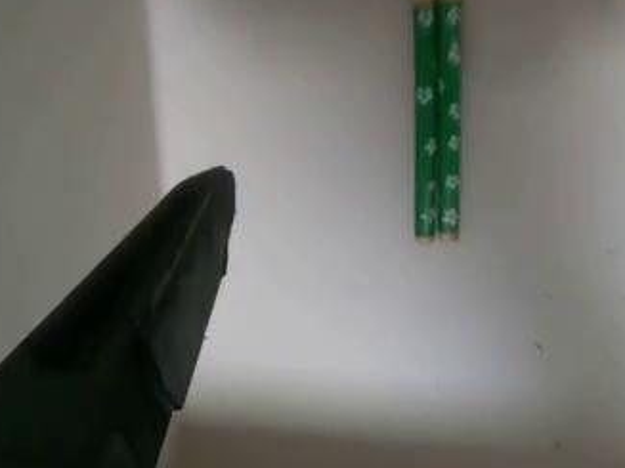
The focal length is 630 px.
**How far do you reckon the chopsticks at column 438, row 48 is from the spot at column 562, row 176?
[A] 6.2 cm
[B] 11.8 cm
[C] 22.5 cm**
A

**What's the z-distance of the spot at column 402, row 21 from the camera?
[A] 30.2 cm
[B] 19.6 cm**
B

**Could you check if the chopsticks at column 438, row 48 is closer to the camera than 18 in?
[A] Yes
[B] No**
A

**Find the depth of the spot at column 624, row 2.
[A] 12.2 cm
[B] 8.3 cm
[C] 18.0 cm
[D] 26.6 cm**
C

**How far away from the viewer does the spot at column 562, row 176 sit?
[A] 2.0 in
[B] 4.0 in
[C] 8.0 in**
C

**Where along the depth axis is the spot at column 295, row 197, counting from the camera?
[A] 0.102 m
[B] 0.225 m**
B

